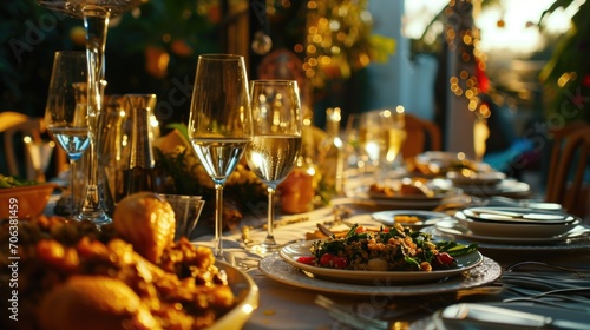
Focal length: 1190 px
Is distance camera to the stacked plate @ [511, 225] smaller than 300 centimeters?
Yes.
